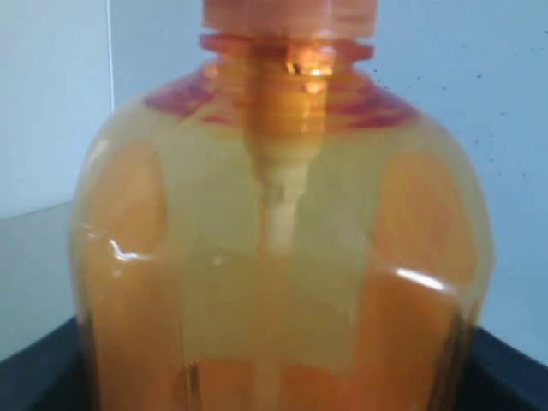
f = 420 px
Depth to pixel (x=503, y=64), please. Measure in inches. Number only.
15.4
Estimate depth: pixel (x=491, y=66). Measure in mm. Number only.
397
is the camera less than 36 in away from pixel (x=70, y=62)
Yes.
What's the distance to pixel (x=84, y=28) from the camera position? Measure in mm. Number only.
696
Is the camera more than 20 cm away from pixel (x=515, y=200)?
Yes.
